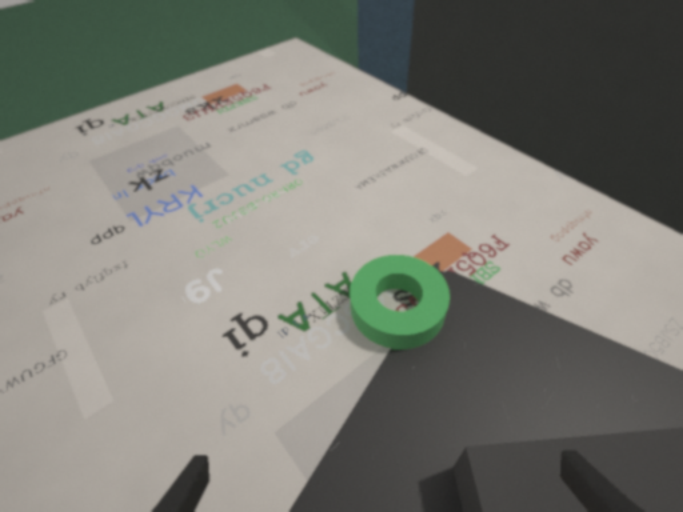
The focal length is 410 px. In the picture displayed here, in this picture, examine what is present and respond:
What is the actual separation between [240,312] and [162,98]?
13.78 inches

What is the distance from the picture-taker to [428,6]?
71.1 centimetres

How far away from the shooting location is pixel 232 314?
11.55 inches

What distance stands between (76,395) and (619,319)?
1.181ft

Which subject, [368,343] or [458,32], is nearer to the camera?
[368,343]

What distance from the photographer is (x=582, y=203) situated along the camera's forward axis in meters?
0.36

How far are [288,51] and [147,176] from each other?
0.30 m

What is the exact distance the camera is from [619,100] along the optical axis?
1.814ft

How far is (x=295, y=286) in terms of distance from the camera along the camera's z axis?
30.8 cm

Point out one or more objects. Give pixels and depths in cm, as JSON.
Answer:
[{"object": "block", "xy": [542, 487], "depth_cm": 18.3}]

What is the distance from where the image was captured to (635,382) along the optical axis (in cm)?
25.0

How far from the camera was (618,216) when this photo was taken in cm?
34.4

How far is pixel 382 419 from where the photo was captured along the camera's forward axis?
9.49 inches

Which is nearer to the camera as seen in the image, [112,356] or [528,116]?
[112,356]

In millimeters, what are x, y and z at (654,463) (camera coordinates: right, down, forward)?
(144, 95, 188)

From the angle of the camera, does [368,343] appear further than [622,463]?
Yes

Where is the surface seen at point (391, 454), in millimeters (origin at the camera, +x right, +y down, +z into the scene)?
(28, 111, 228)

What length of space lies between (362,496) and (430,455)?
4.3 cm
